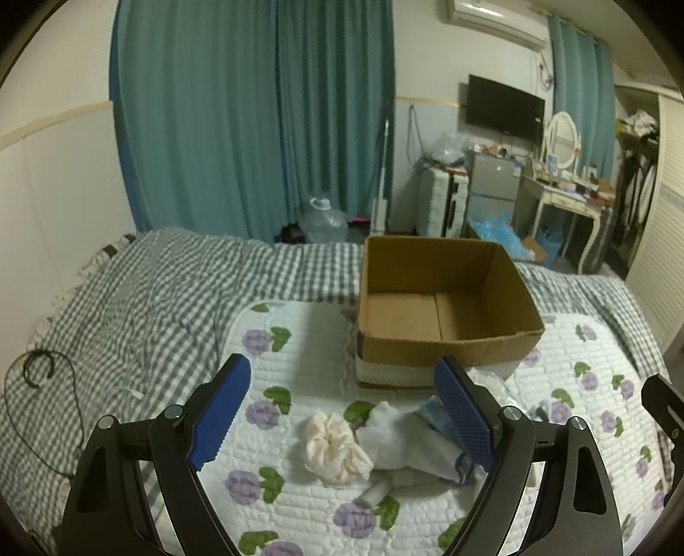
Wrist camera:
Prompt: Of the cream scrunchie at x=334, y=448 and the grey checked bedspread at x=128, y=308, which sits deeper in the scene?
Response: the grey checked bedspread

Prompt: Estimate how far the cream scrunchie at x=334, y=448 lies from the white sock at x=402, y=440 in the physical scene. Give it in metres.
Response: about 0.068 m

Prompt: how much further is pixel x=386, y=232 than pixel x=256, y=387 from the cam
Give it in metres.
Response: about 1.926 m

Prompt: 0.1 m: is the white sock at x=402, y=440 farther than that from the camera? True or false?
Response: true

Prompt: does the camera sit more than 0.3 m from pixel x=213, y=288
True or false?
Response: true

Prompt: Say the depth of pixel x=219, y=140. Give it in metres.
Response: about 1.135 m

Prompt: How far back from the lens is pixel x=538, y=215, in metres?
Response: about 1.515 m

